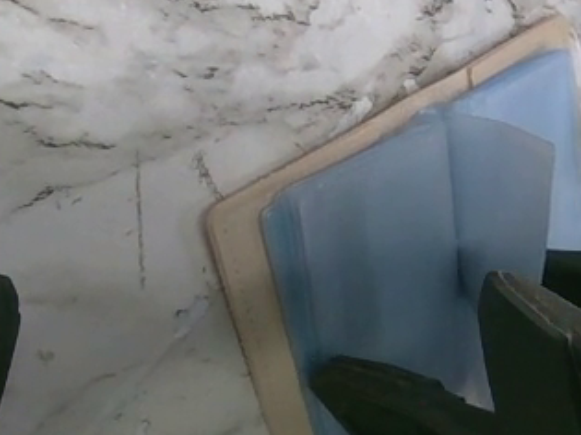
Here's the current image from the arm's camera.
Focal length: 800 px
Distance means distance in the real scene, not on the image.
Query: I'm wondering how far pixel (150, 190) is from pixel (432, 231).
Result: around 9.6 centimeters
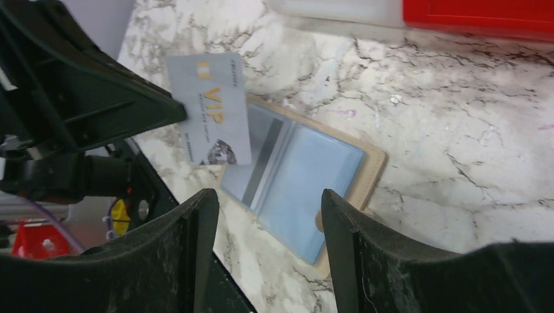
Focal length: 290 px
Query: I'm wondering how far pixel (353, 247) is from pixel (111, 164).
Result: around 44.1 centimeters
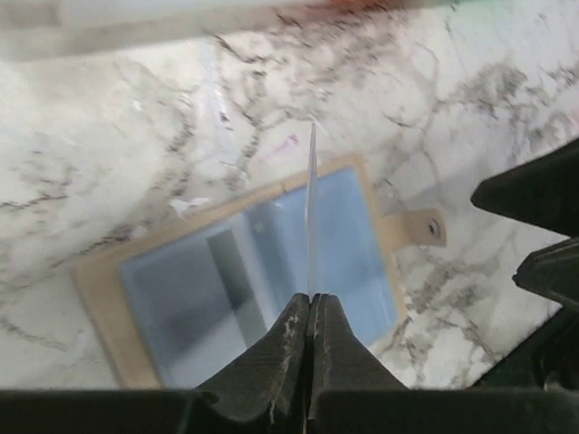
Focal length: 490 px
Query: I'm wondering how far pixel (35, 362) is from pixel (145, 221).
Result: around 6.5 centimeters
